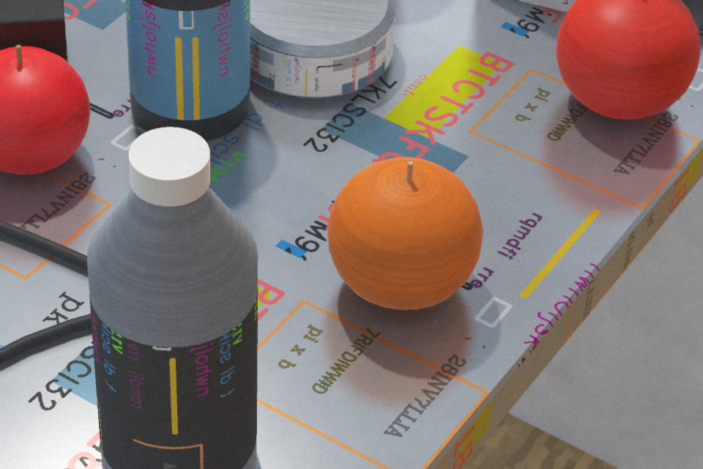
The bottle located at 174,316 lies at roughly 75.7 centimeters from the camera.
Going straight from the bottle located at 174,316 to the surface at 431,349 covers 18.9 centimeters.
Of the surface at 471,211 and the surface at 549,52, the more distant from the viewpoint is the surface at 549,52.
